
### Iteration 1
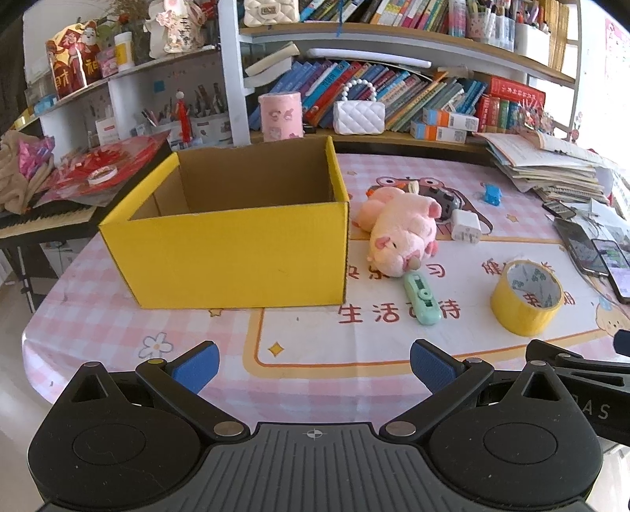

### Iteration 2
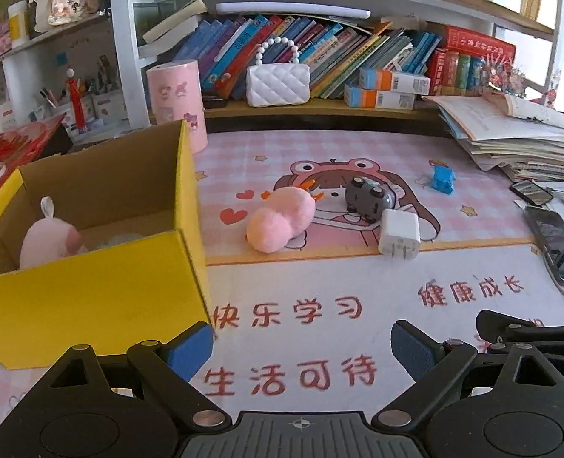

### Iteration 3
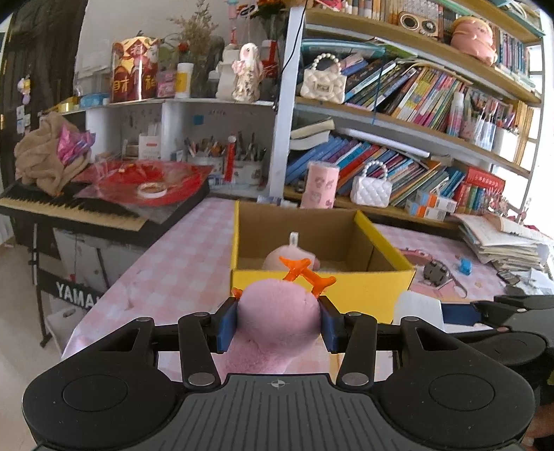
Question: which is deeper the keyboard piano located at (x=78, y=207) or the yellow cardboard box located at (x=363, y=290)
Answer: the keyboard piano

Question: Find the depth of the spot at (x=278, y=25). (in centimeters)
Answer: about 70.7 centimetres

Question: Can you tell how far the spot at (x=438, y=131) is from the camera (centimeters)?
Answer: about 66.8 centimetres

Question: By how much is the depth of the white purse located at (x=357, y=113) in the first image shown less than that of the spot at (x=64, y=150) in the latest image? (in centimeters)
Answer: 11.9 centimetres

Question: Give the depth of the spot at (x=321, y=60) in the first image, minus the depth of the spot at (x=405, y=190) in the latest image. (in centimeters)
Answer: -19.8 centimetres

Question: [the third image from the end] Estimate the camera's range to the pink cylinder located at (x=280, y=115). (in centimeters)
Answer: about 52.9 centimetres

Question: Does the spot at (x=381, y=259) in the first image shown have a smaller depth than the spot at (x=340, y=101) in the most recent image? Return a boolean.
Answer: true

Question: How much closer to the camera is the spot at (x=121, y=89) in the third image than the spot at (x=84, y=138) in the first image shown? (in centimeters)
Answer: 15.2 centimetres

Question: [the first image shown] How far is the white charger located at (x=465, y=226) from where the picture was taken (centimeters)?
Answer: about 38.0 centimetres

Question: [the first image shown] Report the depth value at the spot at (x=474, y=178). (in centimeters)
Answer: about 58.4 centimetres

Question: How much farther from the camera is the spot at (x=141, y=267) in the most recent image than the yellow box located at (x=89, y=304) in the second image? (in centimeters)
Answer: 25.5 centimetres

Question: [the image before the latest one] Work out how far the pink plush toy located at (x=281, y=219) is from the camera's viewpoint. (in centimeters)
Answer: about 31.9 centimetres

